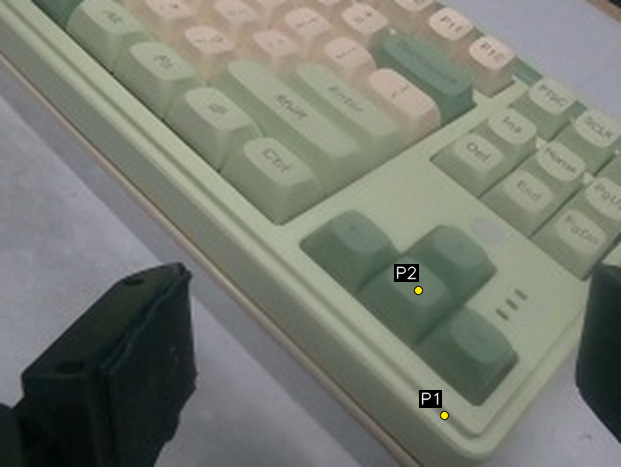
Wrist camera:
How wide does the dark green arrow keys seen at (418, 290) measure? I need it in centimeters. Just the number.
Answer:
1.6
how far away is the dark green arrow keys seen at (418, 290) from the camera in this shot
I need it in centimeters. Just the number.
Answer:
13.6
